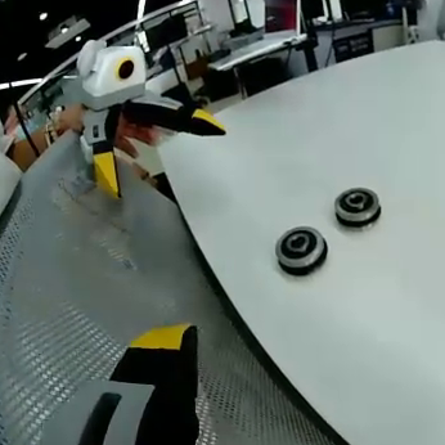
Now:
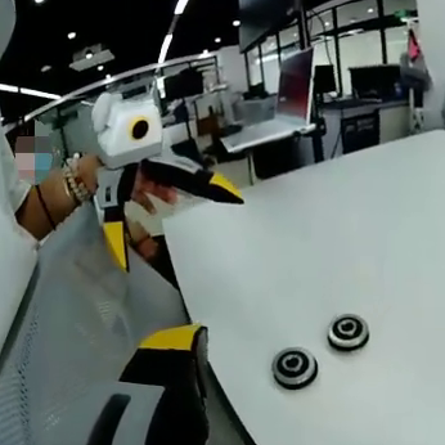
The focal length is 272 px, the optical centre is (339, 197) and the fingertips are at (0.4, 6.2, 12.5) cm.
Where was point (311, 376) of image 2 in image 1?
[319, 256]
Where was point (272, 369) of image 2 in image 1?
[275, 253]
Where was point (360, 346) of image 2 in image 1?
[371, 221]
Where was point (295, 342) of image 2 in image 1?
[299, 223]
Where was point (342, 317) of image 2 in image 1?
[350, 191]
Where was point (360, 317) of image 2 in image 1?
[370, 189]
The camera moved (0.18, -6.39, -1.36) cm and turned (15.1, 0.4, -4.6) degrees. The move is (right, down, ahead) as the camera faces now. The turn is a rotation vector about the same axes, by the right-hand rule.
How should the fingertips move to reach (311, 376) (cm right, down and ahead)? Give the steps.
Match in image 1: (319, 256)
Lens distortion: too large to triangulate
Estimated depth ≈ 21.2 cm
Right of the camera ≈ -2.6 cm
Down from the camera ≈ 16.5 cm
From the fingertips = (right, down, depth) − fingertips = (-2.6, 16.5, 21.2) − (0.4, 6.2, 12.5) = (-3.0, 10.3, 8.7) cm
Is that point where the fingertips would close? no
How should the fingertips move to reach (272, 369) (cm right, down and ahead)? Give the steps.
Match in image 1: (275, 253)
Lens distortion: too large to triangulate
Estimated depth ≈ 21.8 cm
Right of the camera ≈ -6.5 cm
Down from the camera ≈ 16.5 cm
From the fingertips = (right, down, depth) − fingertips = (-6.5, 16.5, 21.8) − (0.4, 6.2, 12.5) = (-6.9, 10.3, 9.3) cm
Is that point where the fingertips would close? no
